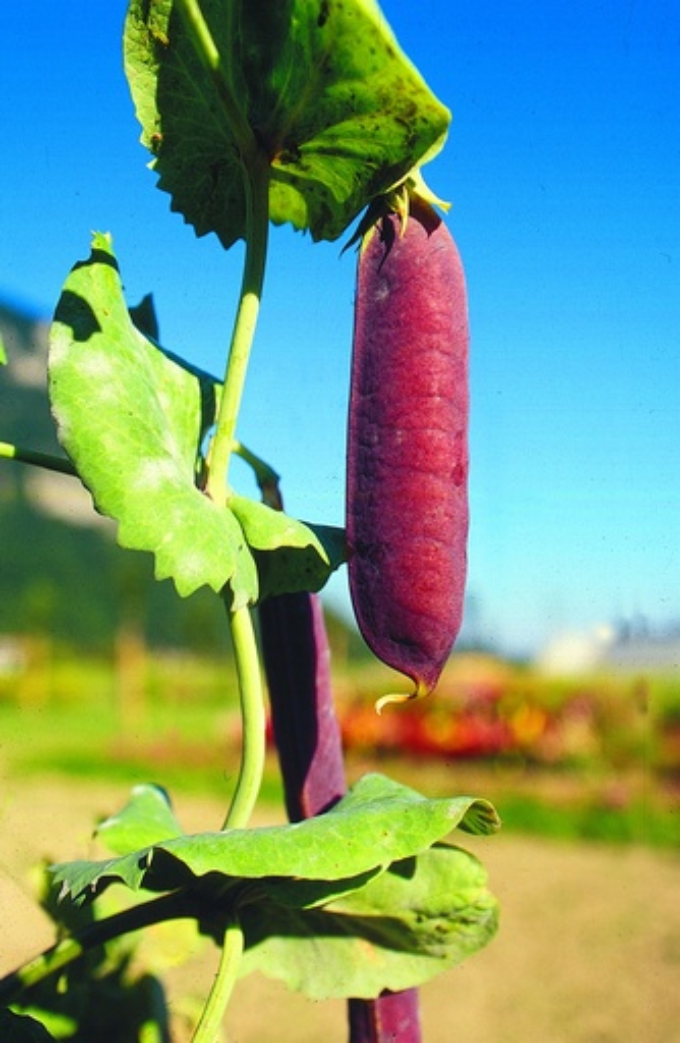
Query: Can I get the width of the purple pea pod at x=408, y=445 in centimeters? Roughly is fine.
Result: 2cm
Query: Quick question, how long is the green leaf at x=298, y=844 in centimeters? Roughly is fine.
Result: 7cm
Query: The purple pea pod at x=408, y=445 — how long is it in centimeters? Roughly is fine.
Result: 8cm
